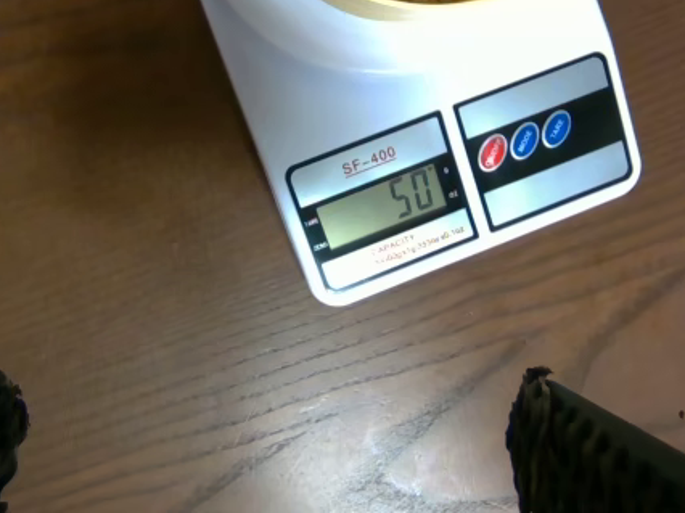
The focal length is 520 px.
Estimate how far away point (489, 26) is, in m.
0.208
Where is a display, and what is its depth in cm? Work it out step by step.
Pixel: (402, 198)
Edges: (324, 227), (439, 184)
Span in the image = √((439 - 324)² + (227 - 184)²) = 123 px
Physical span ≈ 5.1 cm
Depth = focal length · physical span / span in the image = 520 · 5.1 / 123 = 21.6 cm
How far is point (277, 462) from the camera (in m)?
0.232
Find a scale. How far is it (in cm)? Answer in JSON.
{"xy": [441, 127], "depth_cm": 21.0}
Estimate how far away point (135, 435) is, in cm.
22.8
